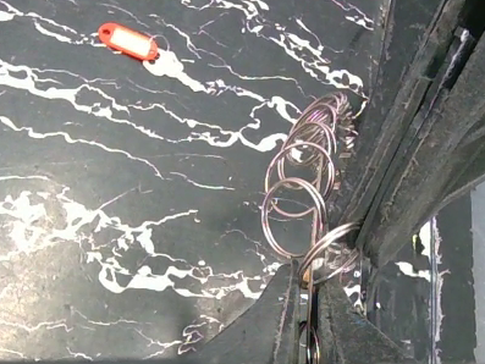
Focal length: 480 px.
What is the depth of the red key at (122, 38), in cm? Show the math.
True size ≈ 5.1 cm
Edges: (99, 29), (157, 53)
Size in the image = √((157 - 99)² + (53 - 29)²) = 63 px
Distance from the camera = focal length × true size / size in the image = 480 × 5.1 / 63 = 38.9 cm
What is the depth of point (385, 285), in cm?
45.0
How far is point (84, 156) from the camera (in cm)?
35.9
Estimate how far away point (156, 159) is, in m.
0.385
